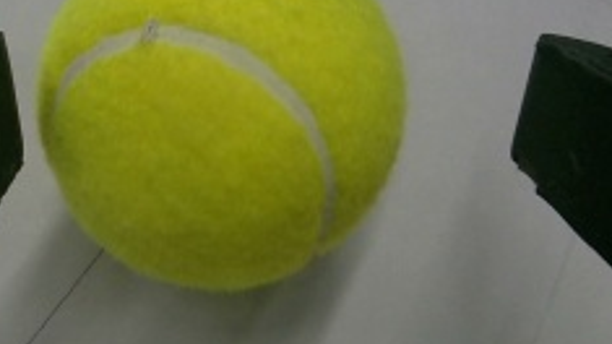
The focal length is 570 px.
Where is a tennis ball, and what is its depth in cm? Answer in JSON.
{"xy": [222, 76], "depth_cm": 7.7}
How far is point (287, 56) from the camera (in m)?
0.079
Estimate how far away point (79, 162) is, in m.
0.084
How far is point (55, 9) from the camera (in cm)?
14.9
